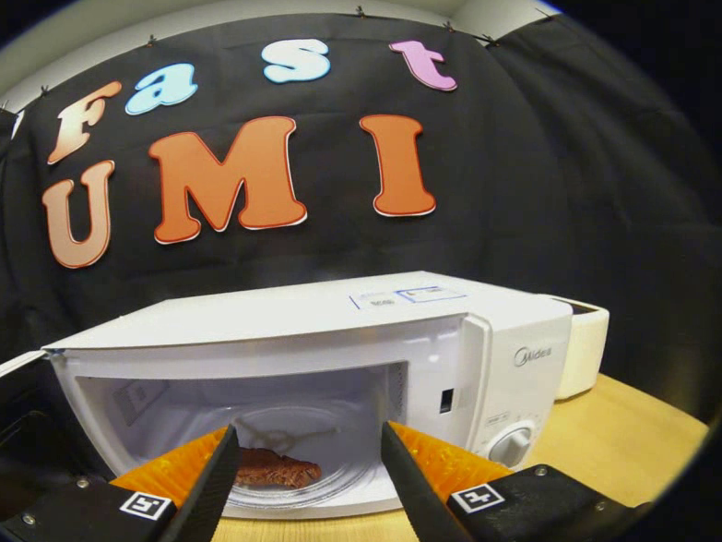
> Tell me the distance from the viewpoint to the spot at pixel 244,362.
15.1 centimetres
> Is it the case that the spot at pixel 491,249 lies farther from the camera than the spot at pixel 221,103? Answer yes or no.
Yes
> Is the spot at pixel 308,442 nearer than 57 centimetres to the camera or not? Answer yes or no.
Yes
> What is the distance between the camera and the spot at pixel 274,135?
62.2 centimetres
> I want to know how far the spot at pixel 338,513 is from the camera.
19.1 centimetres
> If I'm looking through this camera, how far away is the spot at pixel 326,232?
66.9 centimetres
